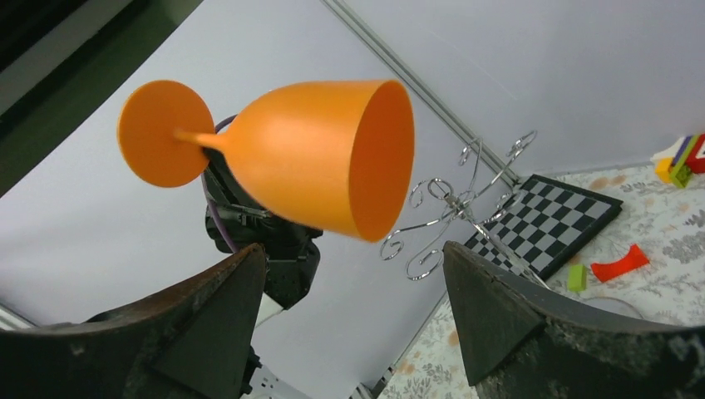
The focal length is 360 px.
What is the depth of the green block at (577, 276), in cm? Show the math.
True size ≈ 5.0 cm
Endpoints: (577, 264), (577, 291)
Size in the image = 291 - 264 = 27 px
Distance from the camera = focal length × true size / size in the image = 360 × 5.0 / 27 = 66.7 cm
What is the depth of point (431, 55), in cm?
87.0
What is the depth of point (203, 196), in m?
0.863
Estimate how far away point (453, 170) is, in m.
1.041
